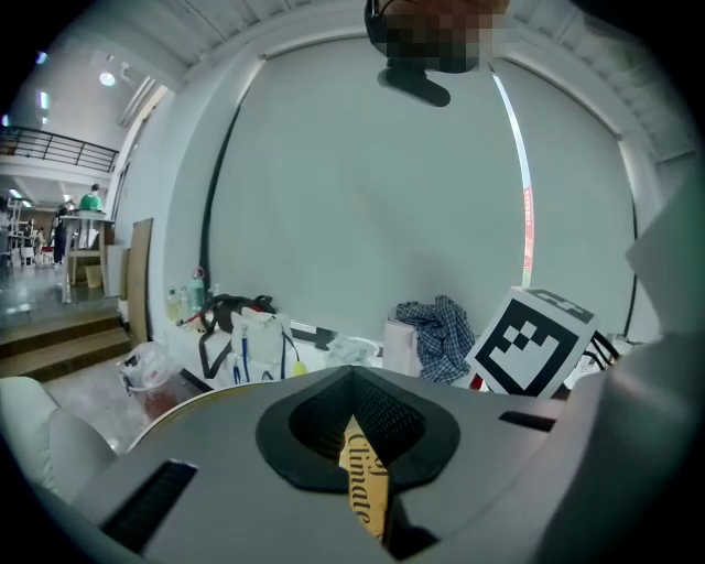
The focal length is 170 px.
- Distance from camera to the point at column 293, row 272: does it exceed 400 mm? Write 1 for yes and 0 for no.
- 1
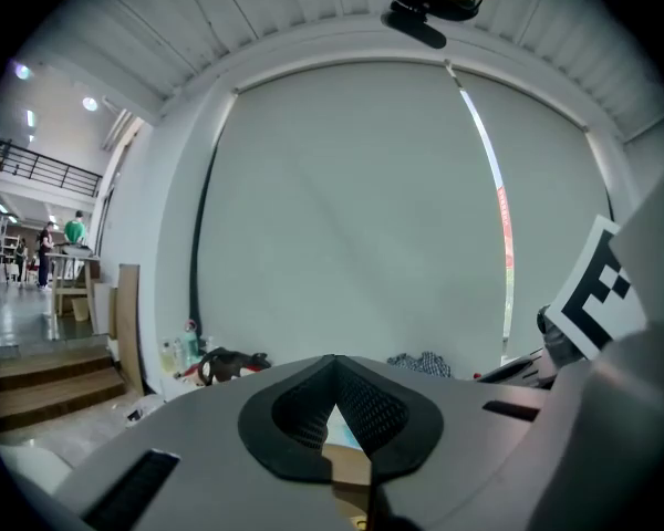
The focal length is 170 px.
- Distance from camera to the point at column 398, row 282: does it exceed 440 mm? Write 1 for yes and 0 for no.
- 1
